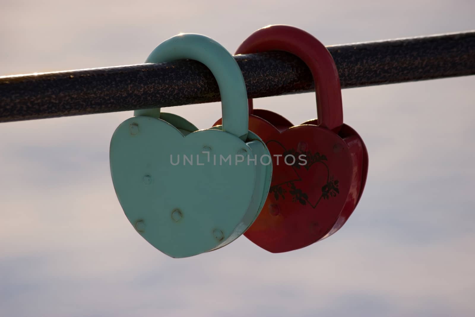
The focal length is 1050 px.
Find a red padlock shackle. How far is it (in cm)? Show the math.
Position in the image: (310, 59)
Edge pixels: (266, 26), (342, 123)
Apparent size = √((342 − 266)² + (123 − 26)²) = 123 px
Real size ≈ 5.5 cm
Distance from the camera = focal length × real size ÷ apparent size = 1050 × 5.5 ÷ 123 = 47.0 cm
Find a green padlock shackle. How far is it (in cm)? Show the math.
Position in the image: (219, 71)
Edge pixels: (173, 37), (248, 128)
Apparent size = √((248 − 173)² + (128 − 37)²) = 118 px
Real size ≈ 4.8 cm
Distance from the camera = focal length × real size ÷ apparent size = 1050 × 4.8 ÷ 118 = 42.7 cm
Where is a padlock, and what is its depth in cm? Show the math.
Position in the image: (308, 152)
Edge pixels: (299, 29), (310, 244)
Apparent size = √((310 − 299)² + (244 − 29)²) = 215 px
Real size ≈ 9.9 cm
Distance from the camera = focal length × real size ÷ apparent size = 1050 × 9.9 ÷ 215 = 48.3 cm
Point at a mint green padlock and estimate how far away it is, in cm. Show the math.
Position in the image: (191, 163)
Edge pixels: (182, 256), (206, 37)
Apparent size = √((206 − 182)² + (256 − 37)²) = 220 px
Real size ≈ 9.2 cm
Distance from the camera = focal length × real size ÷ apparent size = 1050 × 9.2 ÷ 220 = 43.9 cm
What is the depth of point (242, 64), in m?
0.427
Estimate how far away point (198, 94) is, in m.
0.414
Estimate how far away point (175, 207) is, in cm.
44.6
